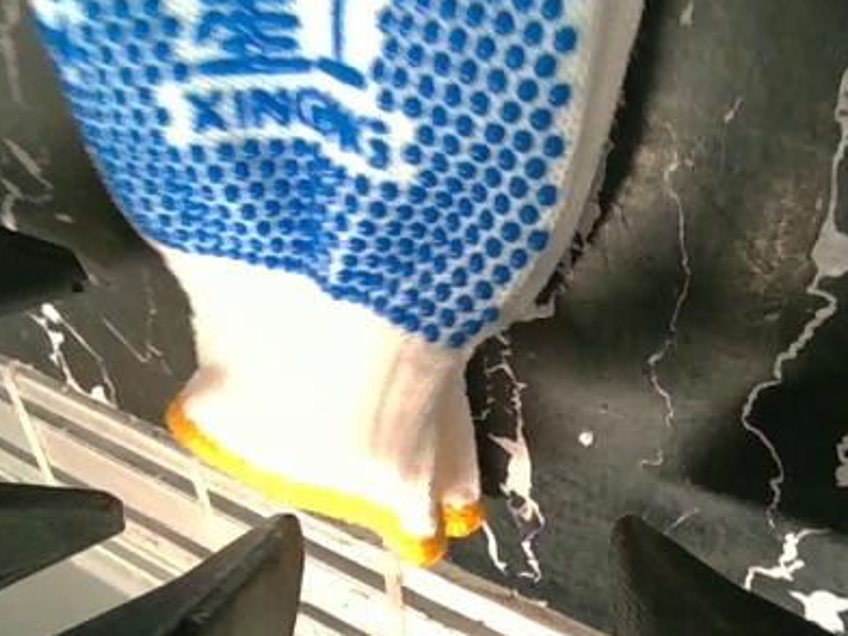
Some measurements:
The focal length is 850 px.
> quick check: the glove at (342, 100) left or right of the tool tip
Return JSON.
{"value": "left"}
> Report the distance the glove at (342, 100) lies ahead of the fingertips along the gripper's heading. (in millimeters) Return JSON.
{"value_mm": 39}
